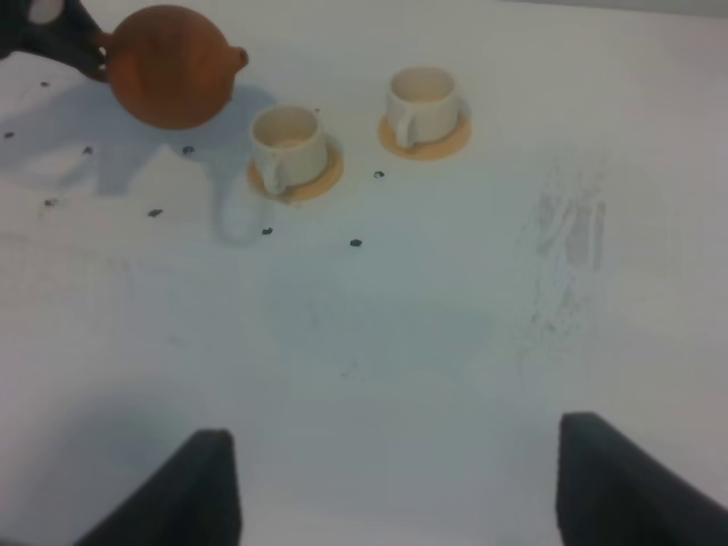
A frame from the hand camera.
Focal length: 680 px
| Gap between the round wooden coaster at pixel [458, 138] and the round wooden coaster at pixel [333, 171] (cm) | 3.5 |
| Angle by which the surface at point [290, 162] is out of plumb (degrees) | 2 |
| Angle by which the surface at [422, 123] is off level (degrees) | 87 |
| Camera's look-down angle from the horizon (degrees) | 48 |
